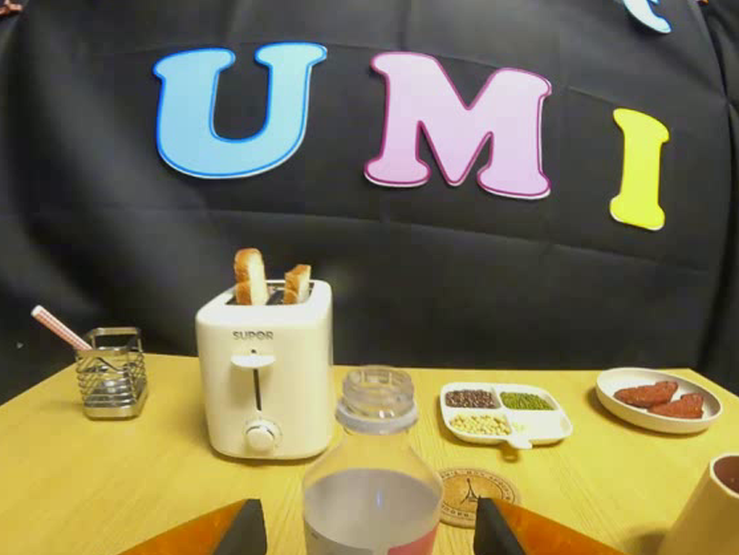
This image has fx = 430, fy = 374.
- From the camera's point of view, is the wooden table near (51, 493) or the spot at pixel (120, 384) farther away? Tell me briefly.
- The spot at pixel (120, 384) is the farther one.
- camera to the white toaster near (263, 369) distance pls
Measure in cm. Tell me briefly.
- Roughly 40.0 centimeters from the viewpoint.
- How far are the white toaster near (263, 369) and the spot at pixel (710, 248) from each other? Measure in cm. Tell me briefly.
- ~107.6 centimeters
